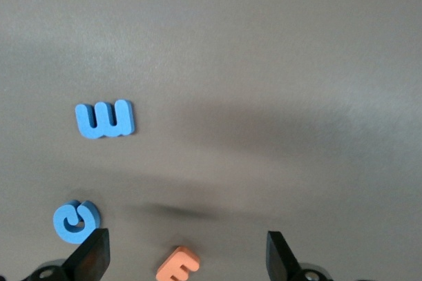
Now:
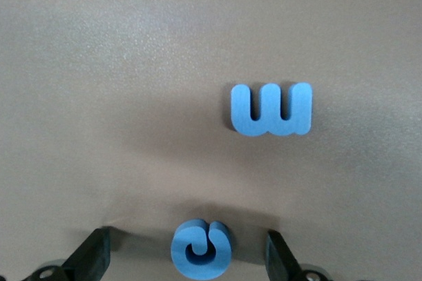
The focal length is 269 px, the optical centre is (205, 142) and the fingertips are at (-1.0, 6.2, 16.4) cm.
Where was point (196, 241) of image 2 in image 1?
[70, 215]
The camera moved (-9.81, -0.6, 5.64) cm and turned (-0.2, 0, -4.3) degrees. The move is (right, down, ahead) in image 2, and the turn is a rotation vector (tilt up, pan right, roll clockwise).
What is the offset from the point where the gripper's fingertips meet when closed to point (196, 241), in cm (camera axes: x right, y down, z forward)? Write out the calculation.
Same point in image 1: (70, 215)
Lens distortion: small
With the camera's turn undone = (70, 215) rotated by (0.2, 0, 4.3) degrees = (65, 204)
Shift in x = 65 − 196 = -131 px
Pixels from centre = 65 − 205 = -140 px
Depth = (focal length × move right − pixels from centre × move ahead) ÷ shift = (269 × (-9.81) − (-140) × 5.64) ÷ (-131) = (-2638.89 − (-789.6)) ÷ (-131) = -1849.29 ÷ (-131) = 14.1 cm
Right of the camera = (x − centre x) × depth ÷ focal length = (196 − 205) × 14.1 ÷ 269 = -0.5 cm
Down from the camera = (y − centre y) × depth ÷ focal length = (241 − 142) × 14.1 ÷ 269 = 5.2 cm
Offset = (right, down, depth) − fingertips = (-0.5, 5.2, 14.1) − (-1.0, 6.2, 16.4) = (0.5, -1.0, -2.3) cm
Between the fingers? maybe
